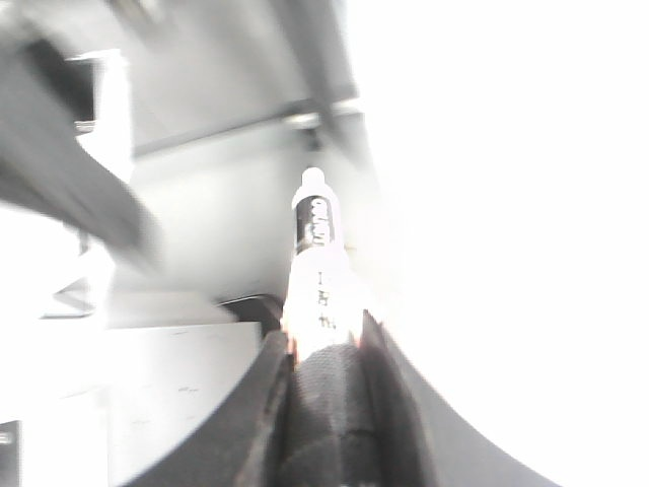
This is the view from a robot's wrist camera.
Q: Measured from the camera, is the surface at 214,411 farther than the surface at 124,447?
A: no
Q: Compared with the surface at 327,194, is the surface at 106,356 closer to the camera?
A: no
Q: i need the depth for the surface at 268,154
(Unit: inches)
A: 50.2 inches
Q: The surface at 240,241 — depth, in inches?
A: 47.3 inches
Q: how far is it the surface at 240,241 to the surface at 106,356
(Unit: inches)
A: 24.3 inches
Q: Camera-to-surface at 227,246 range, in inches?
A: 47.4 inches
